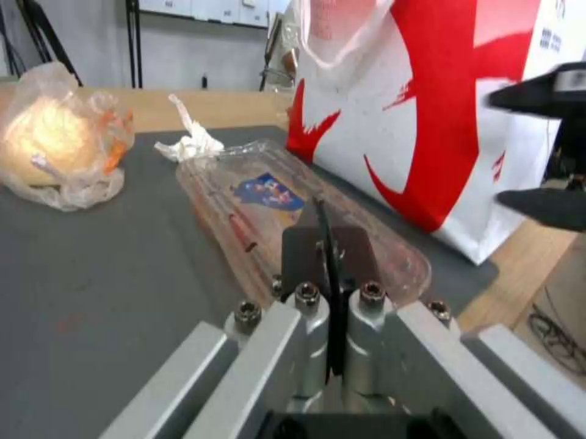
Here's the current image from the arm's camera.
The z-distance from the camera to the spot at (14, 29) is 77in.
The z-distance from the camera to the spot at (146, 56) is 104in.
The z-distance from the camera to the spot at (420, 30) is 9in.
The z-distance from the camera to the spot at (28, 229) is 9in.
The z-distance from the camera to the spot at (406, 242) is 11in.
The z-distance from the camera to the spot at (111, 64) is 97in.
